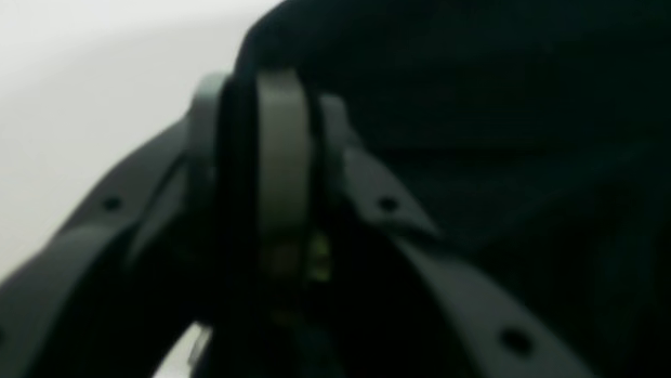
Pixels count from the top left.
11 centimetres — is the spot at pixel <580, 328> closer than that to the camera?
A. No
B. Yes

A

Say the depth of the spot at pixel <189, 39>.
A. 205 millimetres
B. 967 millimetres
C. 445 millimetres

A

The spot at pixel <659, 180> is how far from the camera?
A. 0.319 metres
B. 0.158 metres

B

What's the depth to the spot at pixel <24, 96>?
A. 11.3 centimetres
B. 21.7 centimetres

B

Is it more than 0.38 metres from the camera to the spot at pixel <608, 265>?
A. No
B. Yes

A

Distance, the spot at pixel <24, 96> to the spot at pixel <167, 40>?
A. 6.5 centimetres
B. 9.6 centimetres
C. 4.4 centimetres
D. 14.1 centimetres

A

